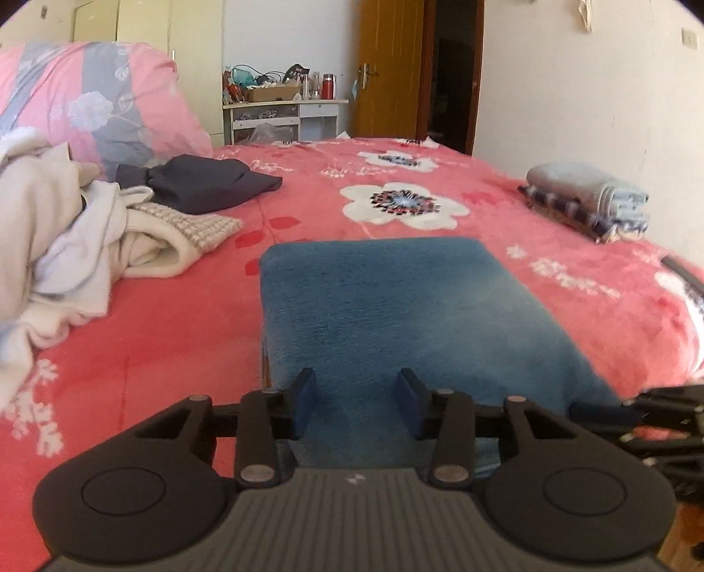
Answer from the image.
Is the camera closer to the cluttered white desk at x=286, y=114 than to the pink floral bedspread at x=175, y=351? Reply YES or NO.
Answer:
NO.
If I'm looking through this camera, how far away is the wooden door at x=391, y=66? Round it. Say it as you would aloud.
Answer:
Eighty-one inches.
So how far away from us is the surface at x=183, y=255 in this picture? Round it. Say it as you would aloud.
Answer:
Fourteen inches.
